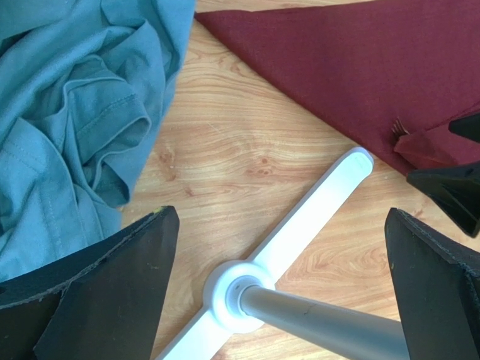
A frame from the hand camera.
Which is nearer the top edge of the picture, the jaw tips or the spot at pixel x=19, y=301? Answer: the jaw tips
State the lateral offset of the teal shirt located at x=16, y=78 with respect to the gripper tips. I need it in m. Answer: 0.188 to the left
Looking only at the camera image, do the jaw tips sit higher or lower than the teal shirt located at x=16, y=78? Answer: lower
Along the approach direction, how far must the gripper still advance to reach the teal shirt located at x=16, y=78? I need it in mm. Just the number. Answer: 148
